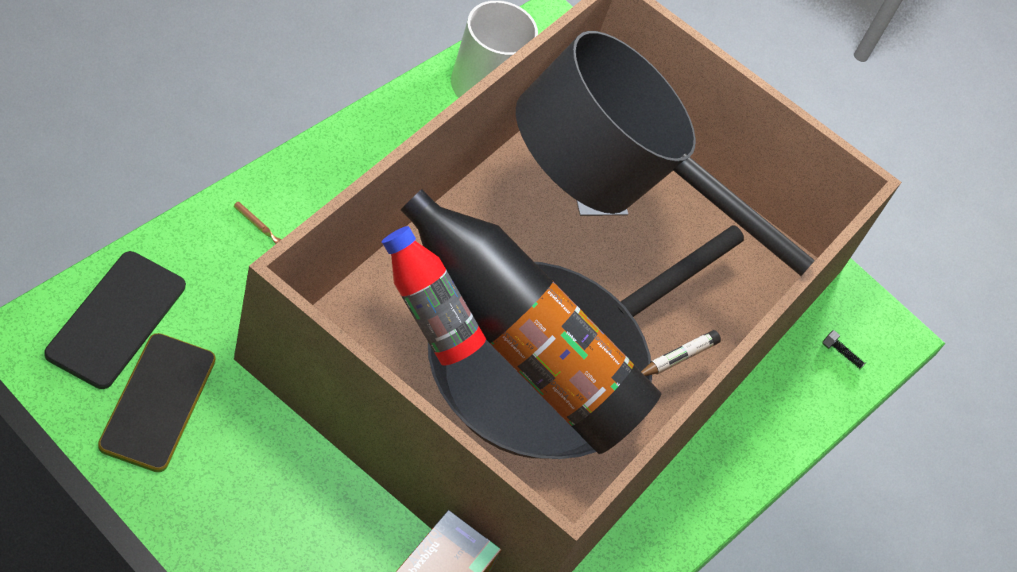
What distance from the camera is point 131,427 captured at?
5.318 feet

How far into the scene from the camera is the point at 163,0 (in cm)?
282.8

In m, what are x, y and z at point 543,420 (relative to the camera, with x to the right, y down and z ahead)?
(0.037, 0.140, 1.730)

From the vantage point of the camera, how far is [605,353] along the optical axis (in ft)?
5.331

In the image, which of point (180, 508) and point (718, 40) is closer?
point (180, 508)

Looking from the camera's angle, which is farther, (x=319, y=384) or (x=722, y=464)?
(x=722, y=464)

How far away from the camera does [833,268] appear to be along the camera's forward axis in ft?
5.947

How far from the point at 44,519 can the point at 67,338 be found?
0.792 ft

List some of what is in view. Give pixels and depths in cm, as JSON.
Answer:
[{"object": "bottle", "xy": [537, 326], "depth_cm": 160.8}]

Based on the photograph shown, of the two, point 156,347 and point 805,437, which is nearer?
point 156,347

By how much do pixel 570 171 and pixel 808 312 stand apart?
38.0 cm

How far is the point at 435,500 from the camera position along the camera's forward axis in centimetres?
160.1

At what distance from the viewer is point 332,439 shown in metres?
1.663

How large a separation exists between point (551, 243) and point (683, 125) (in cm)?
20.9

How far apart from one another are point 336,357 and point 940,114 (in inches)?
72.82

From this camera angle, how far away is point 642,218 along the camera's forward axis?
1917 mm

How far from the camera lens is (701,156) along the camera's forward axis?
1.966 meters

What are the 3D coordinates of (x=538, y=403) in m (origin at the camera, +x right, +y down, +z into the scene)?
(0.031, 0.123, 1.741)
